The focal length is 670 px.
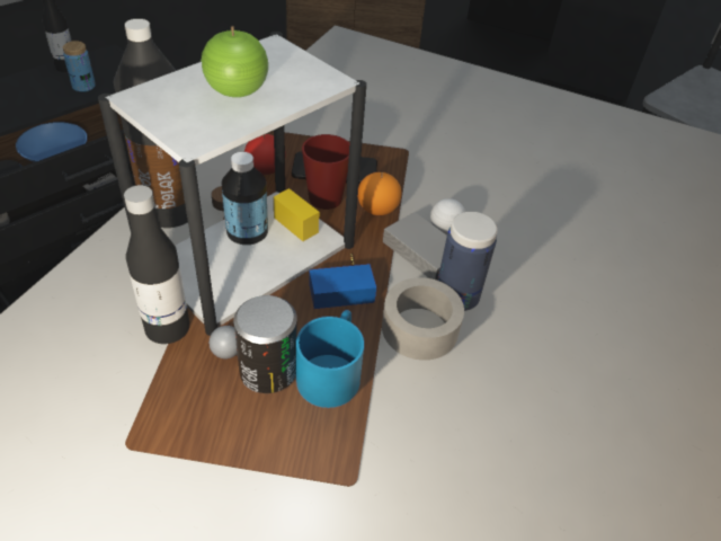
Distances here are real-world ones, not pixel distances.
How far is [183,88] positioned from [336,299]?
0.343 m

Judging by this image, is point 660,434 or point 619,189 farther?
point 619,189

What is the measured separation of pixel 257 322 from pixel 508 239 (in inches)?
18.94

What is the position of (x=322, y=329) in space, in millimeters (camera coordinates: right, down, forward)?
(-48, 75, 849)

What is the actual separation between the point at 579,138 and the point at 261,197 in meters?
0.675

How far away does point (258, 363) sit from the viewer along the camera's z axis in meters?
0.796

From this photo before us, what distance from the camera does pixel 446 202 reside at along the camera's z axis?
1050 millimetres

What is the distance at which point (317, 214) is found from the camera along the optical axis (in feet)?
3.332

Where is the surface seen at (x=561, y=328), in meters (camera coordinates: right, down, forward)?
(0.287, 0.083, 0.957)

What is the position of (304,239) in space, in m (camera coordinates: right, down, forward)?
(-0.086, -0.048, 1.030)

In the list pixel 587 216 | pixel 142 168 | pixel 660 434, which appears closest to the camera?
pixel 660 434

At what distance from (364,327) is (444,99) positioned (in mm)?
633

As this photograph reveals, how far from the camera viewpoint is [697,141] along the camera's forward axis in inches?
52.02

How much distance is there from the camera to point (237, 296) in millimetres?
943

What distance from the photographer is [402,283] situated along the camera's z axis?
36.55 inches

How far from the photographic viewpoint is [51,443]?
0.781 metres

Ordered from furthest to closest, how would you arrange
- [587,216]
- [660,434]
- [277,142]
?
[587,216]
[277,142]
[660,434]

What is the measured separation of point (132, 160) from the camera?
38.38 inches

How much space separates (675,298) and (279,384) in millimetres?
612

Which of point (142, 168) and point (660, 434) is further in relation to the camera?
point (142, 168)

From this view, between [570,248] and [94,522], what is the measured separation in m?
0.781

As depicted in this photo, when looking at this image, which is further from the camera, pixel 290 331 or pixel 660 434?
pixel 660 434

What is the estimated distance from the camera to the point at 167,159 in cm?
96.1
